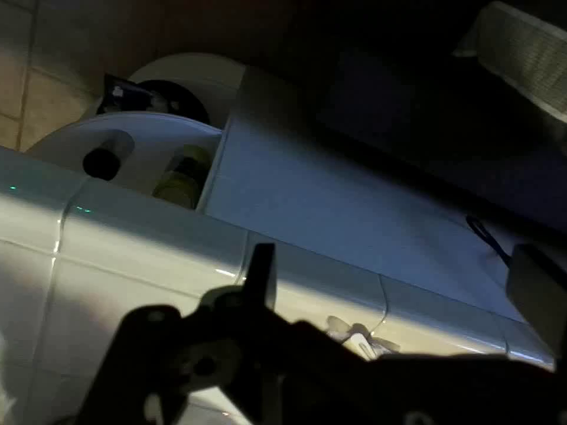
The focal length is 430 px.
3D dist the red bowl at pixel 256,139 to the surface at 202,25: not in this picture
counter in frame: yes
